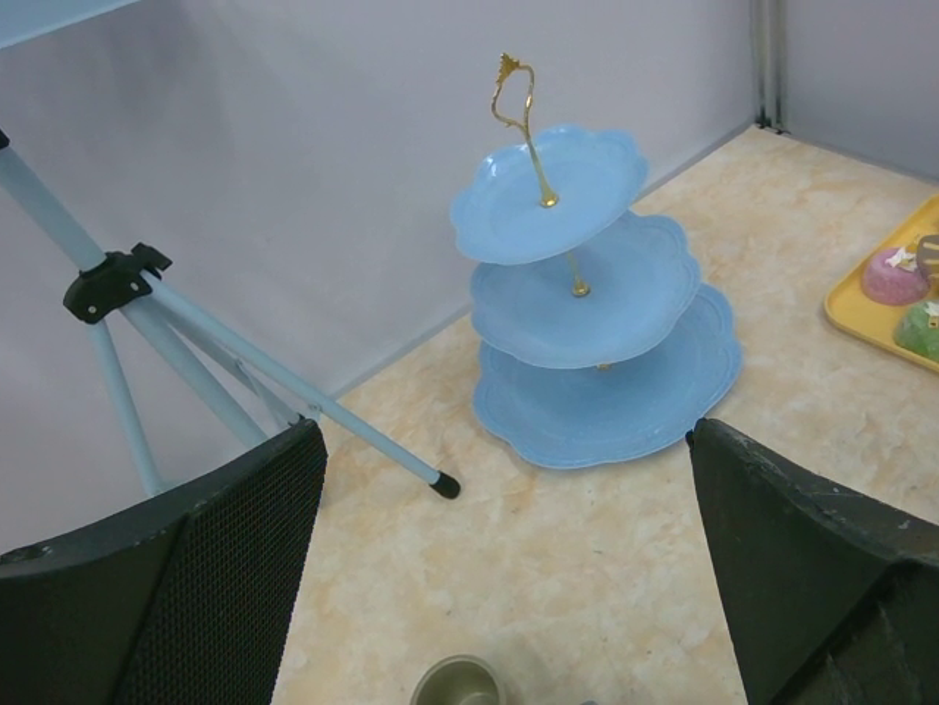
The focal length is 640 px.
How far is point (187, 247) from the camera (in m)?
0.60
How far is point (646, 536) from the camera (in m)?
0.50
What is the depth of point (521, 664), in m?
0.46
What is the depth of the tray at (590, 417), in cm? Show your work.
Real size ≈ 24.8 cm
Edges: (480, 422), (739, 351)
Apparent size = sqrt((739 - 480)^2 + (422 - 351)^2) = 269 px
Depth = focal length * real size / apparent size = 640 * 24.8 / 269 = 59.0 cm
